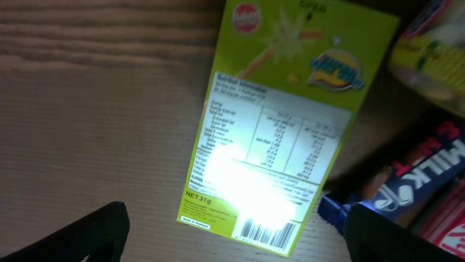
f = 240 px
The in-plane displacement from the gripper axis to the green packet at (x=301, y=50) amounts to 3.3 cm to the right and 5.7 cm up.
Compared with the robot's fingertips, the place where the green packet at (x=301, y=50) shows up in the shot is higher.
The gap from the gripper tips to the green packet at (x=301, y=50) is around 8.2 cm.
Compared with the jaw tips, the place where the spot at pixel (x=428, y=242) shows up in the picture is lower.
